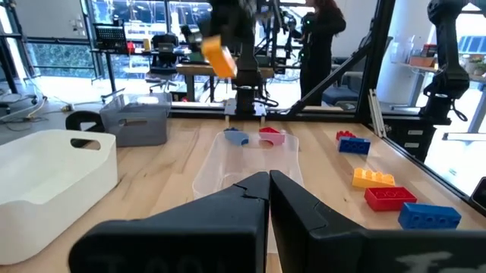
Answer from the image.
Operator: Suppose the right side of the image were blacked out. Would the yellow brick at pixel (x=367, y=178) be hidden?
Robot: yes
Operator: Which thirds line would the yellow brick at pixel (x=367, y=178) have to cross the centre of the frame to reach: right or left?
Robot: left
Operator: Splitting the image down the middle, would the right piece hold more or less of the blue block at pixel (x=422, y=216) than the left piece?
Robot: more
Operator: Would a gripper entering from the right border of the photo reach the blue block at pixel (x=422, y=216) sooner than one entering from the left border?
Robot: yes
